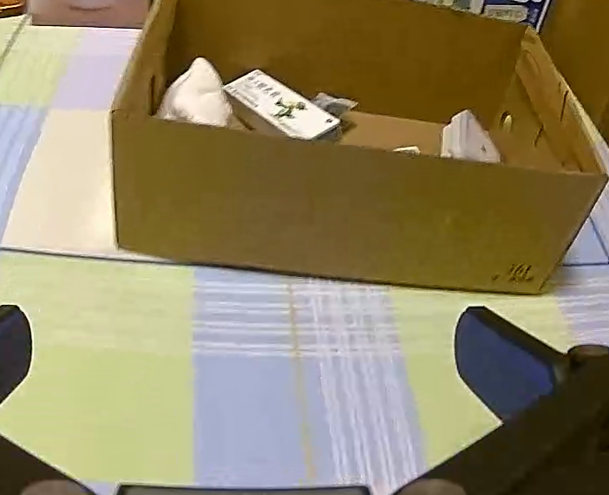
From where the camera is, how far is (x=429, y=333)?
18.32 inches

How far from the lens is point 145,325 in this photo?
42.8 cm

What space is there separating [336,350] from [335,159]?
5.32 inches

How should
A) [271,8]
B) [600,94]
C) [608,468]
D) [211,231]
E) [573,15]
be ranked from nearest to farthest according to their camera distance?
1. [608,468]
2. [211,231]
3. [271,8]
4. [573,15]
5. [600,94]

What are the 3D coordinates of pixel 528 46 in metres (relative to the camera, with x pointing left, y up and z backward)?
(-0.205, 0.173, -0.536)

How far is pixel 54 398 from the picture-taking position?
376 millimetres

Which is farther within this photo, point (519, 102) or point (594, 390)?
point (519, 102)

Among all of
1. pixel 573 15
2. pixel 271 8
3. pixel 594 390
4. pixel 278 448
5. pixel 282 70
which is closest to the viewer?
pixel 594 390

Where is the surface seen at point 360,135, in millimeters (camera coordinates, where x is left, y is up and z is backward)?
(-53, 103, -598)

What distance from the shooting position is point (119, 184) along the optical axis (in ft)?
1.347

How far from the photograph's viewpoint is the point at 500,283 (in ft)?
1.600

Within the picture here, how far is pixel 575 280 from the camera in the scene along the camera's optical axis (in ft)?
1.719

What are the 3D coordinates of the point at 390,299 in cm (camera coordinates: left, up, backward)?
(-6.5, -3.9, -48.3)

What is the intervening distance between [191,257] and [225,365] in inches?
3.52

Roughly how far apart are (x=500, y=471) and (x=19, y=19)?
71.3 centimetres

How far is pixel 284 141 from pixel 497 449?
12.60 inches

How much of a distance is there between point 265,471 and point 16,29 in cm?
52.9

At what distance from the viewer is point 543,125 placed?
1.663 feet

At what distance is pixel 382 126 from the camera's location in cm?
61.2

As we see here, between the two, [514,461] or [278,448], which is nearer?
[514,461]

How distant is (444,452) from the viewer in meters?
0.400

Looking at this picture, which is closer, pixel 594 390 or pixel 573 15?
pixel 594 390

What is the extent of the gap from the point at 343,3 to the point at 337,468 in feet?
1.232
